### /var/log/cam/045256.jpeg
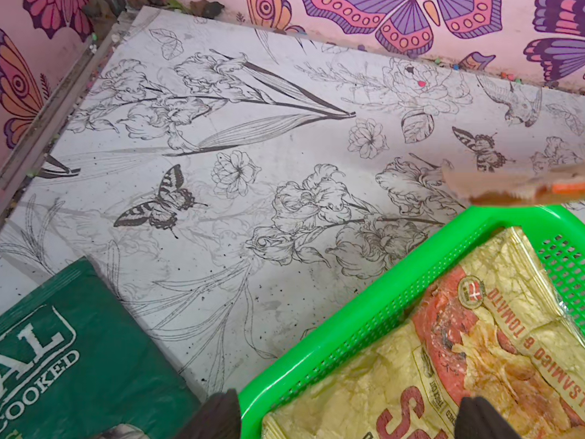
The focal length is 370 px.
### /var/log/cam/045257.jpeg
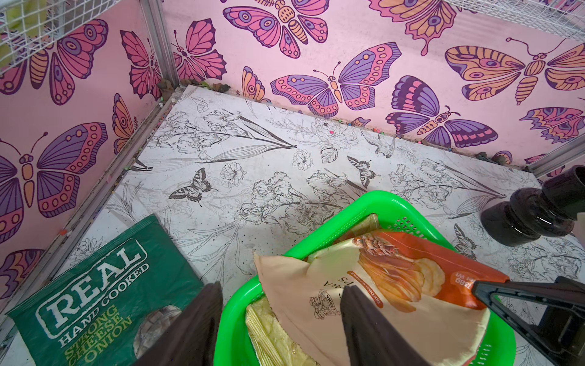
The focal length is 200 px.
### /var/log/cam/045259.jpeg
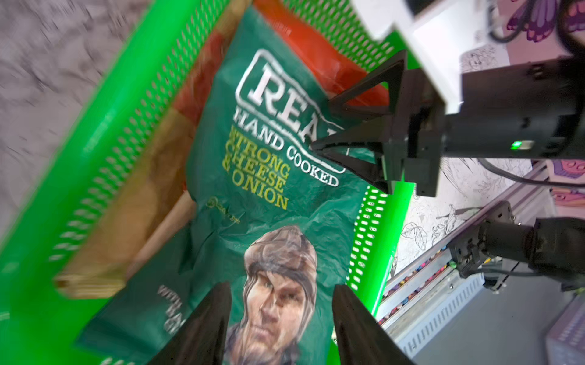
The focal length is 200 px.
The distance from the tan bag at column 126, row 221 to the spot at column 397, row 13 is 8.4 inches.
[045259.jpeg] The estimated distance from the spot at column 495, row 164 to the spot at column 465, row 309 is 11.2 inches.
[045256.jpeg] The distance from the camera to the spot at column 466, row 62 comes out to 21.7 inches.
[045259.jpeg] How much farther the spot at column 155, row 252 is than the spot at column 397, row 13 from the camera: 2.9 inches.
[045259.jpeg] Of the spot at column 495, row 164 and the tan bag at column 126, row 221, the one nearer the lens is the tan bag at column 126, row 221.
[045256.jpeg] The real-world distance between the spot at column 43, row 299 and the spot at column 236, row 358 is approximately 7.0 inches.
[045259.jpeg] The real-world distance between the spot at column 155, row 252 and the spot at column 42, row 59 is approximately 8.1 inches.
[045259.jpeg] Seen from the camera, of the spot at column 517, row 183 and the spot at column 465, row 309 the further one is the spot at column 517, row 183.
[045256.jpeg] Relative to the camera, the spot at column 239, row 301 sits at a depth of 15.1 inches.
